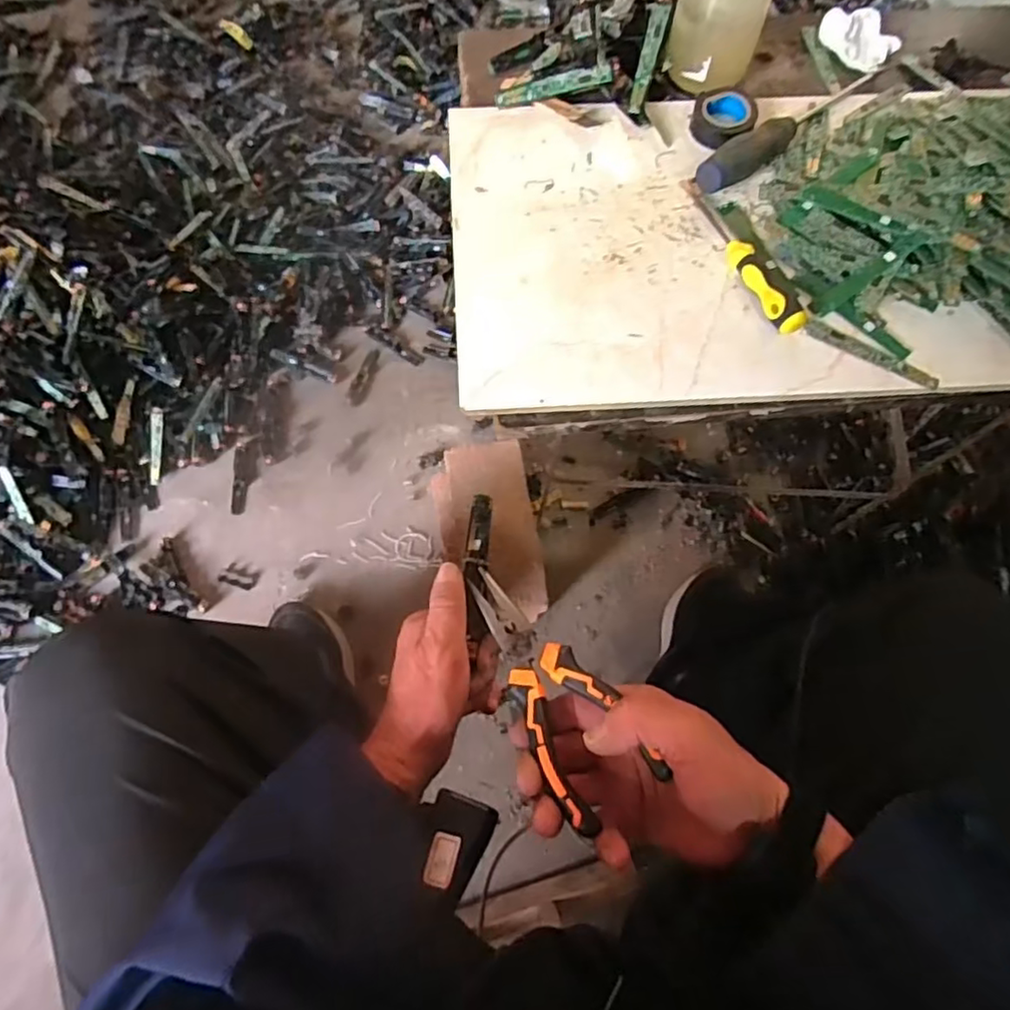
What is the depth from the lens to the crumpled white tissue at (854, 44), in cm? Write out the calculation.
Edge pixels: (833, 8), (883, 64)
Actual size parallel to the image plane ≈ 6.8 cm
Size in pixels = sqrt((883 - 833)^2 + (64 - 8)^2) = 75 px
Focal length ≈ 640 px
Distance = focal length * actual size / size in pixels = 640 * 6.8 / 75 = 58.0 cm
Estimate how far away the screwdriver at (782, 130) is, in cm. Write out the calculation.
Edge pixels: (702, 194), (877, 70)
Actual size parallel to the image plane ≈ 17.2 cm
Size in pixels = sqrt((877 - 702)^2 + (194 - 70)^2) = 214 px
Distance = focal length * actual size / size in pixels = 640 * 17.2 / 214 = 51.4 cm
